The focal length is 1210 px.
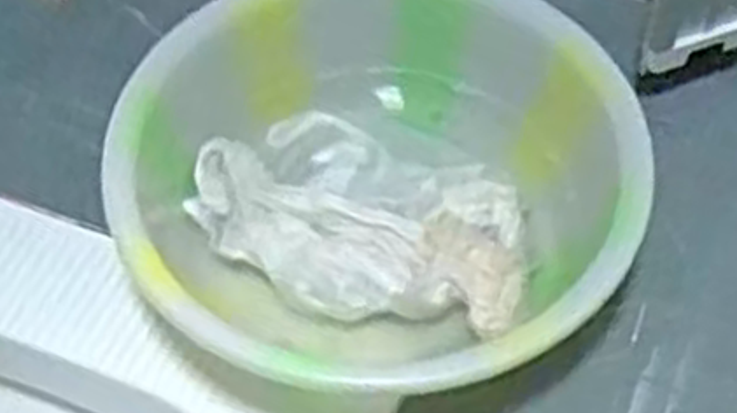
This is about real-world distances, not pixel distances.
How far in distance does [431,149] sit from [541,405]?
219 millimetres

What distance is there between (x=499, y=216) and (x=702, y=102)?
0.780 feet

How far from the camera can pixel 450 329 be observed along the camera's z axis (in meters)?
0.841

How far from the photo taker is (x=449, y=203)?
0.883 m

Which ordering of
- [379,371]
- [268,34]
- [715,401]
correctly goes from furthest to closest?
[268,34] → [715,401] → [379,371]

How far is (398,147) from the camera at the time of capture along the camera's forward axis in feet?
3.046

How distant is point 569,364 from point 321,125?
26.4 centimetres

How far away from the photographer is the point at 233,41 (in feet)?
3.024

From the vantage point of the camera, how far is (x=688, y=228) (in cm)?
92.1

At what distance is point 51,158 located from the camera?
106.5cm

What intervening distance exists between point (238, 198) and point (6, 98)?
27.6 cm

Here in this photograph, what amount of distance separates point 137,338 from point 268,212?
0.147 meters

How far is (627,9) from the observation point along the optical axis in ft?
3.584

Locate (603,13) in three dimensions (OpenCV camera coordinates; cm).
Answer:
(21.1, -17.3, 109.5)

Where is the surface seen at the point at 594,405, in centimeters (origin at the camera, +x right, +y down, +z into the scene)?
(16.0, 14.0, 84.2)

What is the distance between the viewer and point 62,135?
3.514ft

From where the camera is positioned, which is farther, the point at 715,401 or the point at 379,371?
the point at 715,401

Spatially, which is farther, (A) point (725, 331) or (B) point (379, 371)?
(A) point (725, 331)

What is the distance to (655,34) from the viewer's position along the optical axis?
3.078 ft

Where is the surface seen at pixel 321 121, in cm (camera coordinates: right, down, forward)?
(-3.6, -6.5, 94.5)

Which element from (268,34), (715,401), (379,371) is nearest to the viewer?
(379,371)

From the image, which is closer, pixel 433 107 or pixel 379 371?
pixel 379 371

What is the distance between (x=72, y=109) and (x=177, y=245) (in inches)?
10.09
